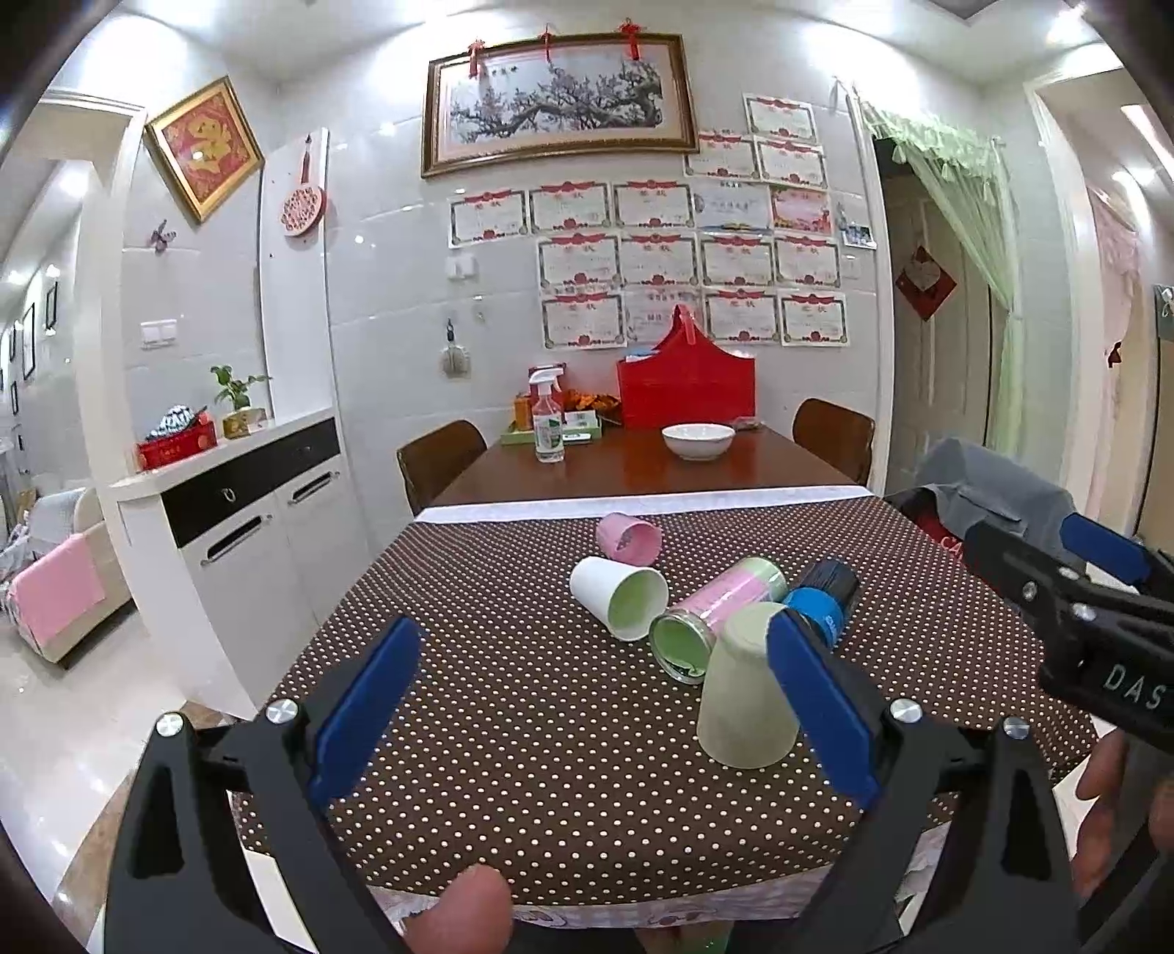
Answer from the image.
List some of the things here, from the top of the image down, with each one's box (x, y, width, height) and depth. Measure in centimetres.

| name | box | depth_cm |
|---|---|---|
| red basket | [617, 305, 139, 124] | 129.4 |
| green potted plant | [211, 365, 60, 74] | 106.4 |
| clear spray bottle | [530, 368, 34, 95] | 104.1 |
| brown wooden chair | [792, 398, 83, 86] | 110.4 |
| brown wooden chair | [397, 420, 89, 95] | 106.2 |
| white bowl | [662, 423, 73, 37] | 95.6 |
| pink cup | [596, 512, 67, 55] | 55.2 |
| white paper cup | [570, 556, 98, 85] | 43.0 |
| black and blue bottle | [782, 558, 78, 91] | 35.6 |

